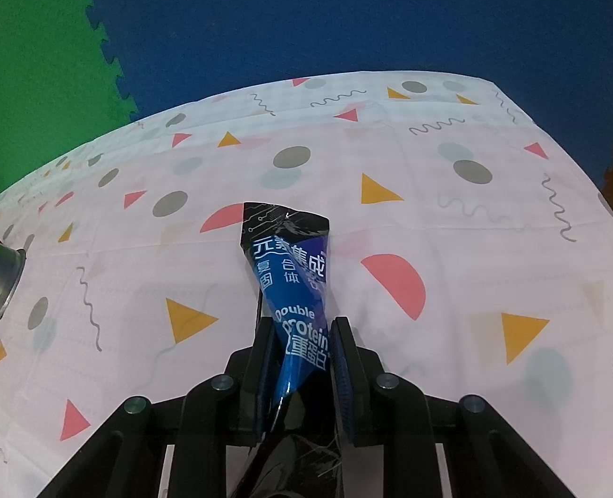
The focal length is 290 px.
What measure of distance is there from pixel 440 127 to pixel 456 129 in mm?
15

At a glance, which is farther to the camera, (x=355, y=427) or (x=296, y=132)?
(x=296, y=132)

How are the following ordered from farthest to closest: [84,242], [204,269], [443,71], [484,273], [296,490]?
[443,71]
[84,242]
[204,269]
[484,273]
[296,490]

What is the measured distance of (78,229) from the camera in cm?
21.6

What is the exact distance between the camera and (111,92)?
13.94 inches

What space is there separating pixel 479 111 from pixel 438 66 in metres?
0.131

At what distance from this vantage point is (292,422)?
7.6cm

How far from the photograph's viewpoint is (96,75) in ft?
1.064

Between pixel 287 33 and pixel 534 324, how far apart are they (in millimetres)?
403

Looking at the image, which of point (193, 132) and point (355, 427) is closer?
point (355, 427)

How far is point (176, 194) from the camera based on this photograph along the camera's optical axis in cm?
21.5

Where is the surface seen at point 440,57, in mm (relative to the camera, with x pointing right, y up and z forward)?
(188, 269, 310)

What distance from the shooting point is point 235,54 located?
0.328 metres

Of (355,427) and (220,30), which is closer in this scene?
(355,427)

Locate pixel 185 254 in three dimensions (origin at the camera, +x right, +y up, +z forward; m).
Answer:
(-0.074, -0.004, 0.168)

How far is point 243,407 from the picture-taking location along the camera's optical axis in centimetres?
6.8

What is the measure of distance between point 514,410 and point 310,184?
17.7cm

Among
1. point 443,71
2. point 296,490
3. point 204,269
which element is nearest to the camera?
point 296,490

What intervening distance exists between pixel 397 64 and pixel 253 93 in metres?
0.201

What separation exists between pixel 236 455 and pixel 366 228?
13.1 cm

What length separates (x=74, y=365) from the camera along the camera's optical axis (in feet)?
0.410

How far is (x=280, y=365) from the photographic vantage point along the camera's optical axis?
92 mm

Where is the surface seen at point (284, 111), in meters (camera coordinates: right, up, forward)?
(-0.023, 0.148, 0.288)
